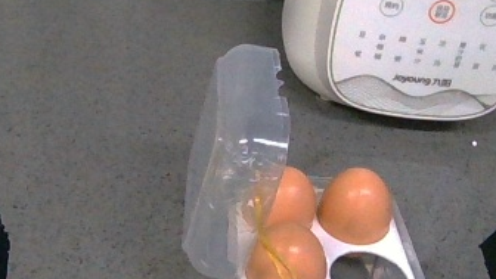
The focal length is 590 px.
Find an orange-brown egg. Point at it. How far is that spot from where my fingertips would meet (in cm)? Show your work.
Where the fingertips would meet: at (246, 234), depth ≈ 10.2 cm
Orange-brown egg: at (357, 198), depth ≈ 32.8 cm
Ahead = object depth - fingertip depth = 32.8 - 10.2 = 22.6 cm
Right of the fingertips ≈ 8.2 cm
Down from the fingertips ≈ 2.8 cm
Straight-line distance = √(ahead² + right² + down²) = √(22.6² + 8.2² + 2.8²) = 24.2 cm
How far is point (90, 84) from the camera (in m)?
0.535
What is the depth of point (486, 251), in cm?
10.2
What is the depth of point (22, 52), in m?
0.585
